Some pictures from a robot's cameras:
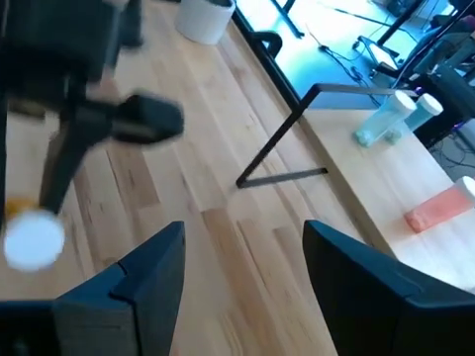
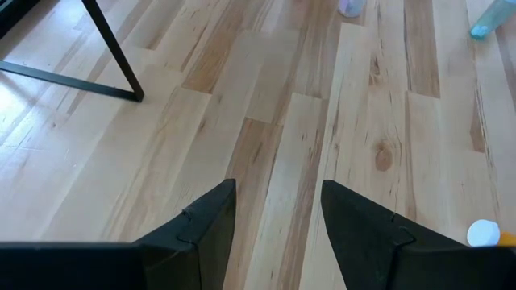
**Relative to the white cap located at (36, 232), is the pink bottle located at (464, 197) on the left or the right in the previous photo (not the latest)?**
right

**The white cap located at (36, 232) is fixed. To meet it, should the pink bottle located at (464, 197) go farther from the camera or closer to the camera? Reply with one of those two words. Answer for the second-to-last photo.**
closer

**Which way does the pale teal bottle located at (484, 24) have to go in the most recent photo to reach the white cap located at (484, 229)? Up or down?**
down

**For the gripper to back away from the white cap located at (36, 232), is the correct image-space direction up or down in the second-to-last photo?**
up

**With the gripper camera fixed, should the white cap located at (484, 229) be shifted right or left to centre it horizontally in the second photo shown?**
left

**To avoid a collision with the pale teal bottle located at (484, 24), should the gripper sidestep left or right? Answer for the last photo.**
left

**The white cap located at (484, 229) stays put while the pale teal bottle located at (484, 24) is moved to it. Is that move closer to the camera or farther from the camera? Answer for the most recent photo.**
closer

